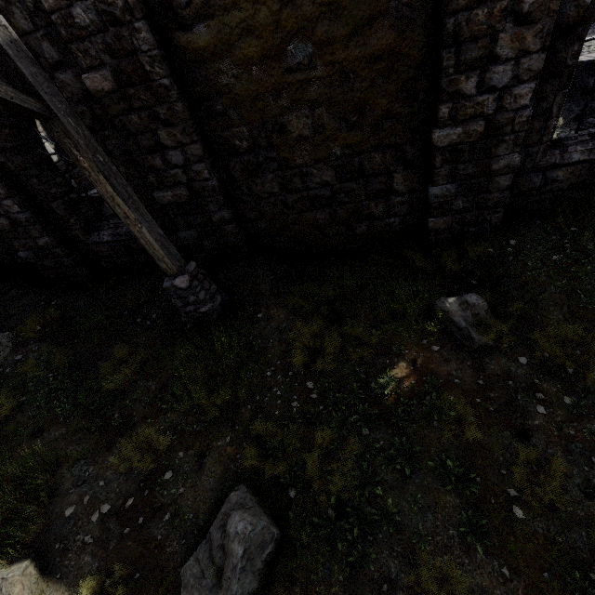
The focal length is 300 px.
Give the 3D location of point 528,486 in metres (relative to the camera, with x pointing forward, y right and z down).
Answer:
(3.53, 2.74, 2.25)

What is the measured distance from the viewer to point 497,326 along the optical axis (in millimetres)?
4852

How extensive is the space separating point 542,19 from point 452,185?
221 centimetres

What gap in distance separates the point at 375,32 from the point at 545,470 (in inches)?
246

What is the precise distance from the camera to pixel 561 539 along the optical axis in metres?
3.20

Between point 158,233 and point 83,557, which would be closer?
point 83,557

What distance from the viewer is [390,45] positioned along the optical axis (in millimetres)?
4305

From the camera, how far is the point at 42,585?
345 centimetres

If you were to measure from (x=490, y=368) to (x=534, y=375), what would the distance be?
56 centimetres

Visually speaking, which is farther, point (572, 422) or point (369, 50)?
point (369, 50)

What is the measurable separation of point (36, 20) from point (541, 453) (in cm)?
943

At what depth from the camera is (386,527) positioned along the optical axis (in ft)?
11.3

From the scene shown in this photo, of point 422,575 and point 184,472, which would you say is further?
point 184,472

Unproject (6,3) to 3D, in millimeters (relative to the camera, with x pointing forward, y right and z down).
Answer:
(4398, -4295, -4350)

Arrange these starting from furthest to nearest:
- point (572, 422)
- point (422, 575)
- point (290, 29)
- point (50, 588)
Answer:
point (290, 29)
point (572, 422)
point (50, 588)
point (422, 575)

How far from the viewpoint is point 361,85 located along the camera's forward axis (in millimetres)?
4684

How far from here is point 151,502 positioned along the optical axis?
4145 millimetres

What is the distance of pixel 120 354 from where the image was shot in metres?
6.08

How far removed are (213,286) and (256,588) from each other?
179 inches

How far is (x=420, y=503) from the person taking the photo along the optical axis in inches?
140

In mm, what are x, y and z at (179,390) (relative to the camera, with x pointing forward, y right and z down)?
(5242, -2072, 1630)

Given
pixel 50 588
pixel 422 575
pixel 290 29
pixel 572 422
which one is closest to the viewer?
pixel 422 575

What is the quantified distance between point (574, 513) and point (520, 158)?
5017 millimetres
